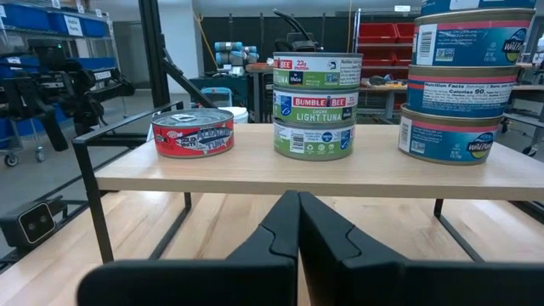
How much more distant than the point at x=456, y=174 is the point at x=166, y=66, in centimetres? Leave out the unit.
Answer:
47.7
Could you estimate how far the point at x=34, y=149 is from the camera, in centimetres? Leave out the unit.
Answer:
332.5
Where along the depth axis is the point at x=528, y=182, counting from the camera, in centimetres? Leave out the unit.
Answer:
21.3
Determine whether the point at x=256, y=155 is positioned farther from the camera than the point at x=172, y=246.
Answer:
nope
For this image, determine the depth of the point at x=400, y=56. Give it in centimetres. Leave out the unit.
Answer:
396.8
